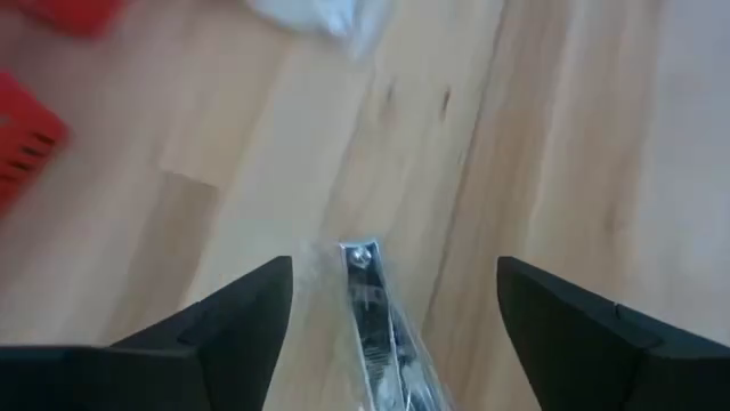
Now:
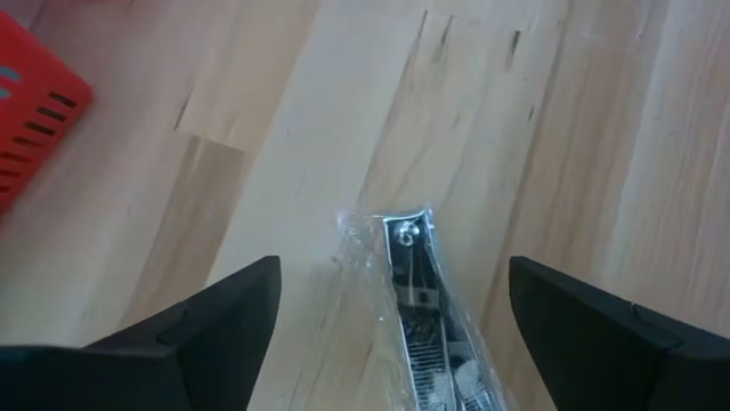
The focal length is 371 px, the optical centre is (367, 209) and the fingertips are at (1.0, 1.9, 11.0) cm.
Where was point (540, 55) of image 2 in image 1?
[466, 110]
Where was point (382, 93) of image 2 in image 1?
[338, 139]
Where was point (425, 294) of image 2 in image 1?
[377, 306]
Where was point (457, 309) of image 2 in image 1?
[403, 319]
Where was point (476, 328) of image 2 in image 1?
[418, 333]
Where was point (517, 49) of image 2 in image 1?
[448, 104]
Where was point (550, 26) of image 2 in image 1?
[473, 87]
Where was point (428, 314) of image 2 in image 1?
[379, 323]
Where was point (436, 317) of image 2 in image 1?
[386, 325]
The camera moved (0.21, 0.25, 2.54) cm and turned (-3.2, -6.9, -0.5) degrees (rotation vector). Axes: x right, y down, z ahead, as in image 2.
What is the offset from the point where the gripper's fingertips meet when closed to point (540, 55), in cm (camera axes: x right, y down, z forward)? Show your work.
In image 1: (466, 110)
Lens distortion: small
Without the rotation = (466, 110) rotated by (3.2, 6.9, 0.5) degrees = (519, 84)
Parallax in y = 84 - 55 = 29 px
Pixels from centre = 84 - 209 = -125 px
Depth = (focal length × move down - pixels from centre × move ahead) / parallax = (371 × 0.25 - (-125) × 2.54) / 29 = (92.75 - (-317.5)) / 29 = 410.25 / 29 = 14.1 cm
Right of the camera = (x - centre x) × depth / focal length = (540 - 367) × 14.1 / 371 = 6.6 cm
Down from the camera = (y - centre y) × depth / focal length = (55 - 209) × 14.1 / 371 = -5.9 cm
Offset = (right, down, depth) - fingertips = (6.6, -5.9, 14.1) - (1.0, 1.9, 11.0) = (5.6, -7.8, 3.1) cm
Between the fingers? no
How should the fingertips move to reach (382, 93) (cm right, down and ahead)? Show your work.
In image 1: (338, 139)
Lens distortion: small
Without the rotation = (338, 139) rotated by (3.2, 6.9, 0.5) degrees = (383, 117)
Parallax in y = 117 - 93 = 24 px
Pixels from centre = 117 - 209 = -92 px
Depth = (focal length × move down - pixels from centre × move ahead) / parallax = (371 × 0.25 - (-92) × 2.54) / 24 = (92.75 - (-233.68)) / 24 = 326.43 / 24 = 13.6 cm
Right of the camera = (x - centre x) × depth / focal length = (382 - 367) × 13.6 / 371 = 0.5 cm
Down from the camera = (y - centre y) × depth / focal length = (93 - 209) × 13.6 / 371 = -4.3 cm
Offset = (right, down, depth) - fingertips = (0.5, -4.3, 13.6) - (1.0, 1.9, 11.0) = (-0.5, -6.2, 2.6) cm
Between the fingers? no
